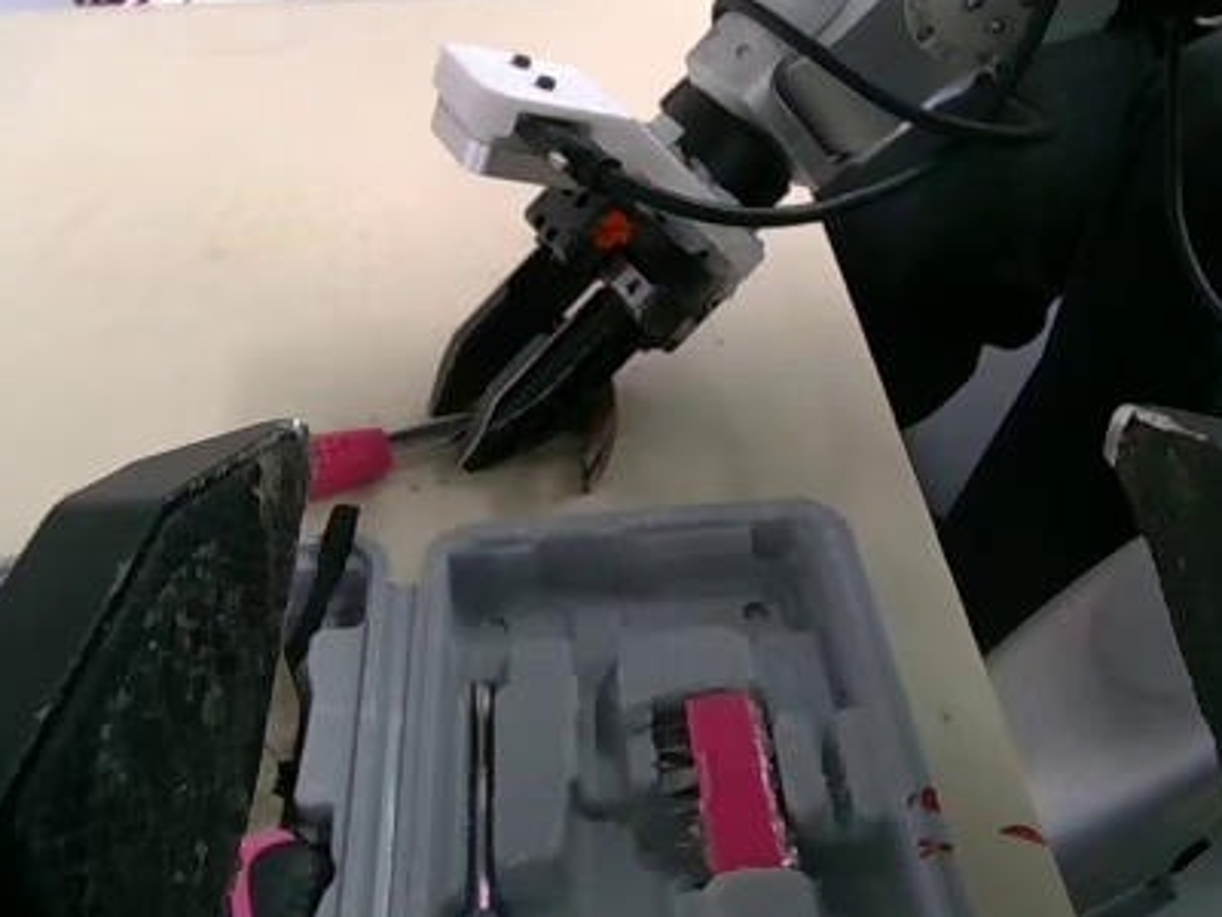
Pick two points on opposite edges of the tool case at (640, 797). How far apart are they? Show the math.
Real size ≈ 13.9 cm
Edges: (301, 818), (929, 780)
Apparent size = √((929 − 301)² + (818 − 780)²) = 629 px
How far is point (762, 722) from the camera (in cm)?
28.1
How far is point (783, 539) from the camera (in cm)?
32.9
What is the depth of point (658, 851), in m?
0.263
